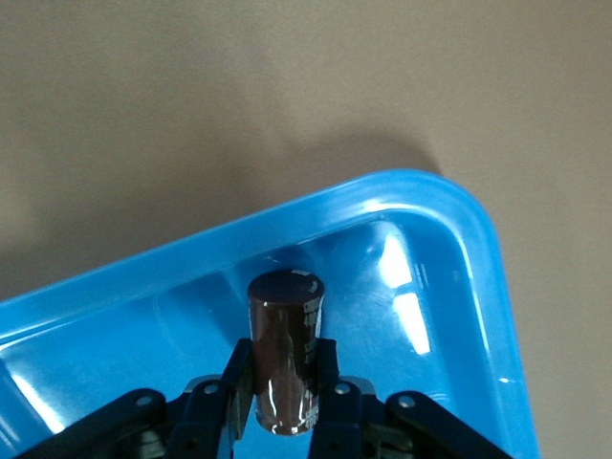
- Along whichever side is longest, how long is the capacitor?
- about 6.3 cm
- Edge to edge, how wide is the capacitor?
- about 2.3 cm
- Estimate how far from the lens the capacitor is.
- about 13.3 cm
